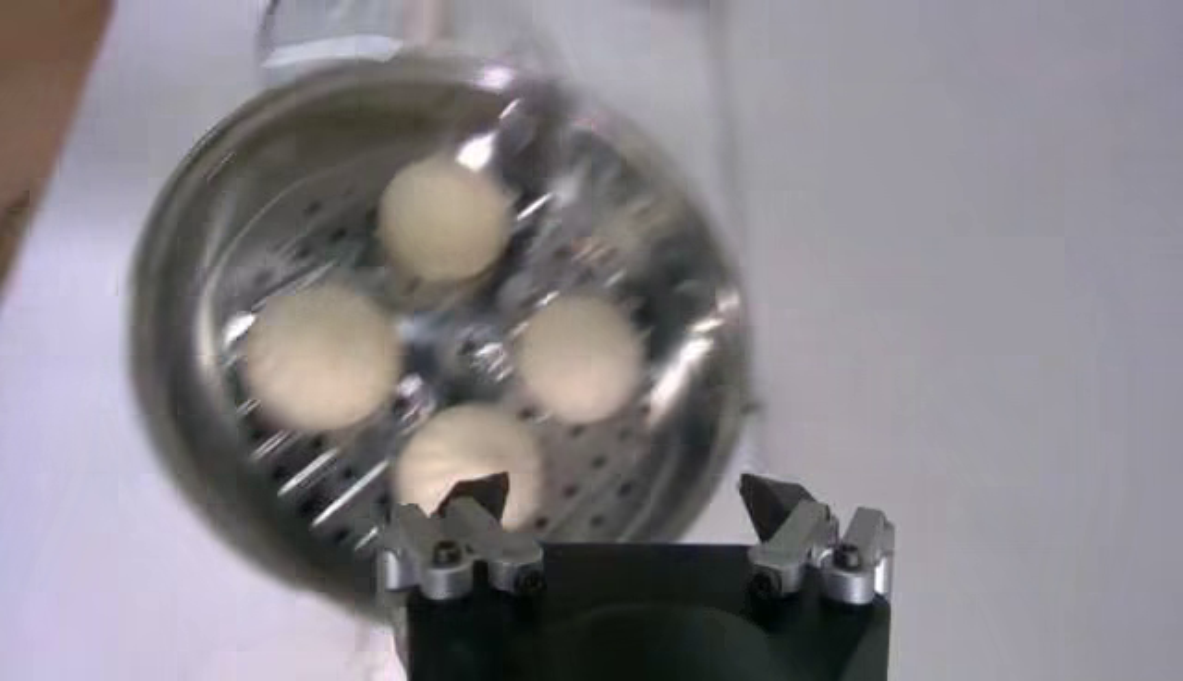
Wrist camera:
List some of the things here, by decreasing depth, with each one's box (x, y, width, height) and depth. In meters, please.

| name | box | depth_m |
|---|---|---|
| white round bun | [379, 157, 133, 126] | 0.345 |
| white round bun | [516, 296, 127, 128] | 0.336 |
| white round bun | [394, 405, 149, 124] | 0.297 |
| white round bun | [244, 285, 159, 146] | 0.288 |

